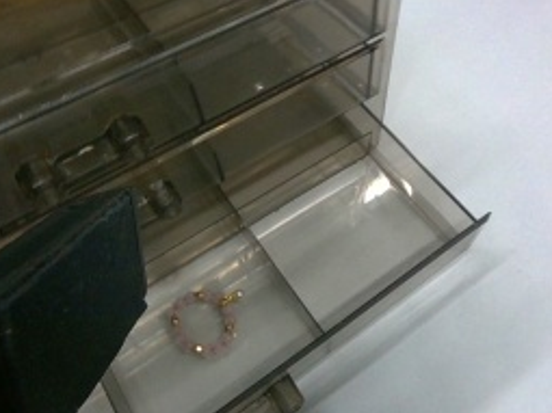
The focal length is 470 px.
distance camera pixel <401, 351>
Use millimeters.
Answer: About 184 millimeters
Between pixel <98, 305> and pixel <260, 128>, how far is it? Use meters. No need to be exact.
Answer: About 0.11 meters
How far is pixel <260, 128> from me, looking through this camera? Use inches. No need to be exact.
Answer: About 7 inches
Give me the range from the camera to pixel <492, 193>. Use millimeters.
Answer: About 216 millimeters
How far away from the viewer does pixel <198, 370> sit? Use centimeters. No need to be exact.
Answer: About 19 centimeters
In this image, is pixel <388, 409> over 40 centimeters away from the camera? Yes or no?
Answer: No
